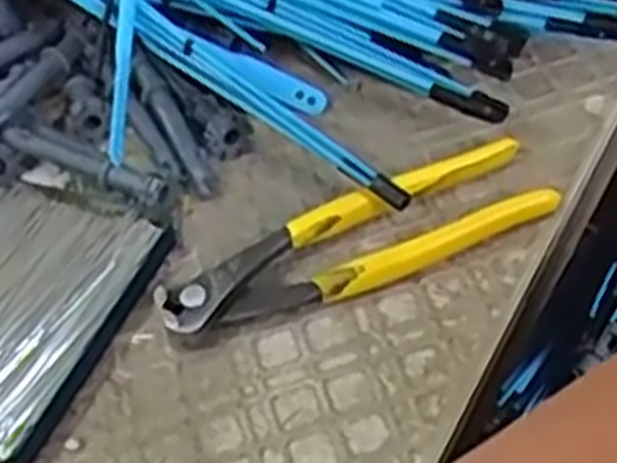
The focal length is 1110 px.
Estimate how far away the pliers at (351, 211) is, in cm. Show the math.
Edge pixels: (154, 308), (519, 150)
True size across the line of sight ≈ 16.1 cm
Size in pixels = sqrt((519 - 154)^2 + (308 - 150)^2) = 398 px
Distance = focal length * true size / size in pixels = 1110 * 16.1 / 398 = 44.9 cm
